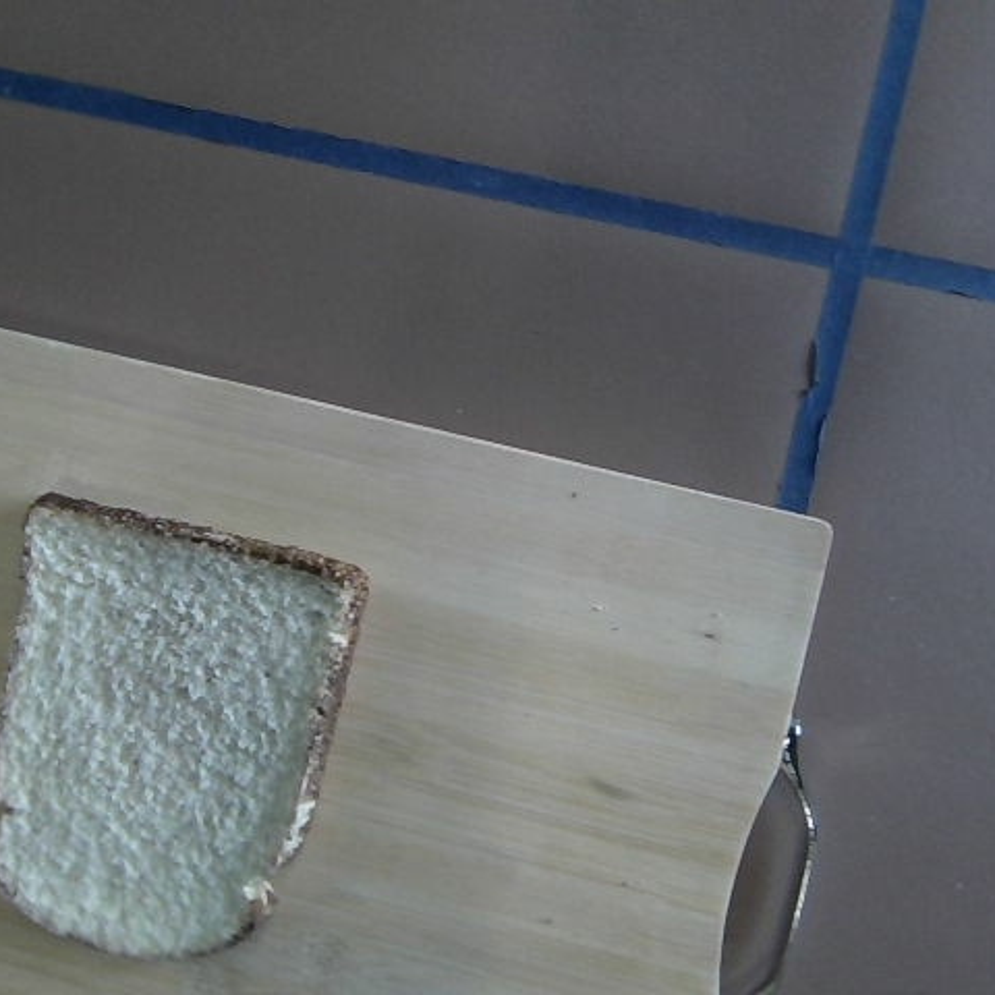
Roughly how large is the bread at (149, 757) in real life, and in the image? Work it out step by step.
Actual span ≈ 14.6 cm
Endpoints: (105, 950), (202, 530)
Span in the image = √((202 - 105)² + (950 - 530)²) = 431 px
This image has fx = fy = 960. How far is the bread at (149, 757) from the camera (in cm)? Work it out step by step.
Distance from the camera = focal length × actual span / span in the image = 960 × 14.6 / 431 = 32.5 cm
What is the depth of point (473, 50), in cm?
32.2
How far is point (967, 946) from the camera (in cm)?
31.6
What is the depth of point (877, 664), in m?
0.316
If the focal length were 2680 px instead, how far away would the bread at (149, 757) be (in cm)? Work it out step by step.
Distance from the camera = focal length × actual span / span in the image = 2680 × 14.6 / 431 = 90.8 cm
